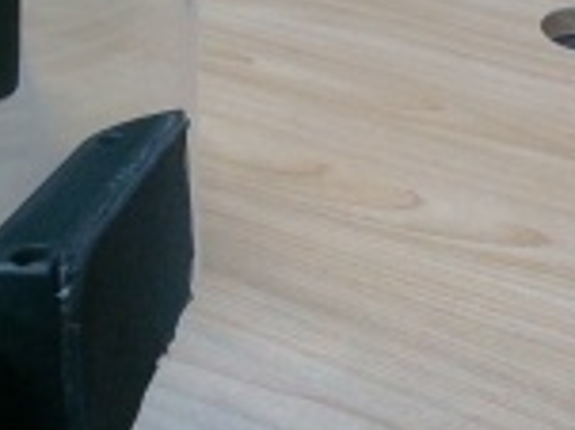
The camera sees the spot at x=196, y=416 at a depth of 252 mm.
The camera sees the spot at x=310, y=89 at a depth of 381 mm.
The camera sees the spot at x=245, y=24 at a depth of 431 mm.
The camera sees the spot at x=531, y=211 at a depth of 308 mm.
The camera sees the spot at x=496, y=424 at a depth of 241 mm.
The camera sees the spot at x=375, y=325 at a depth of 273 mm.
